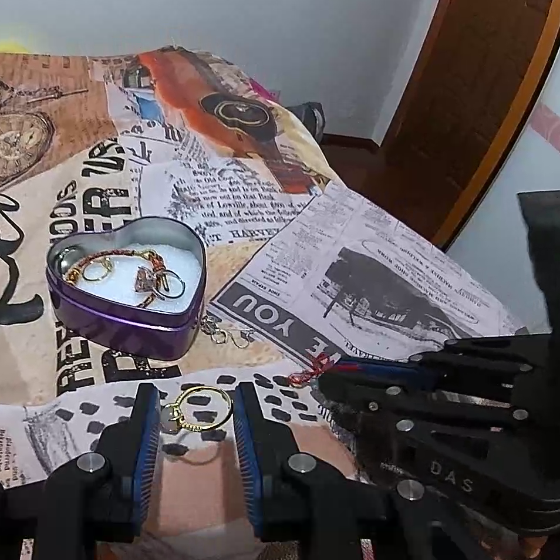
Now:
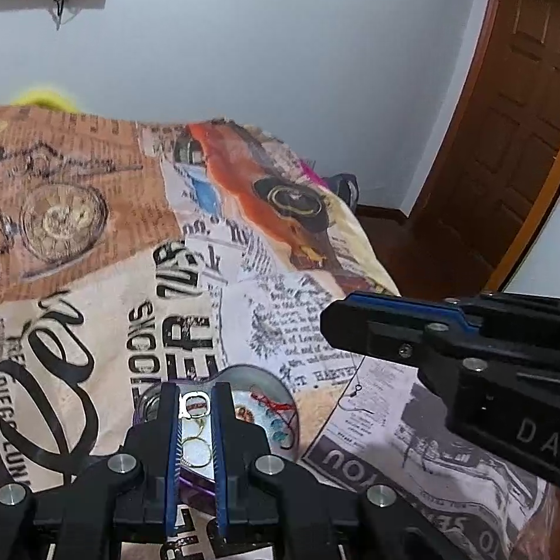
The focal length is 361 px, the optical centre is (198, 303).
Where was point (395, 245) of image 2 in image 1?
[365, 171]
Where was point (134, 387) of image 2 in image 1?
[52, 245]
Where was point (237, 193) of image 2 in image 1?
[182, 108]
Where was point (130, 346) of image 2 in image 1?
[53, 215]
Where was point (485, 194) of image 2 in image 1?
[457, 123]
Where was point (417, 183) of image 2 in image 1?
[388, 112]
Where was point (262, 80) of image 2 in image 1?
[220, 14]
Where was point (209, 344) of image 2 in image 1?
[128, 211]
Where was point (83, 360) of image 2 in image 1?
[15, 237]
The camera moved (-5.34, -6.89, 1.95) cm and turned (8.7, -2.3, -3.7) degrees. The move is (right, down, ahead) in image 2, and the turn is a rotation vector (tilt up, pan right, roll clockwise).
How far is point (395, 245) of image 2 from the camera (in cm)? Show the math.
Match in image 1: (365, 171)
Lens distortion: too large to triangulate
Estimated depth ≈ 183.3 cm
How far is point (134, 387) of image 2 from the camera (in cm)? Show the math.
Match in image 1: (52, 245)
Lens distortion: too large to triangulate
Estimated depth ≈ 24.4 cm
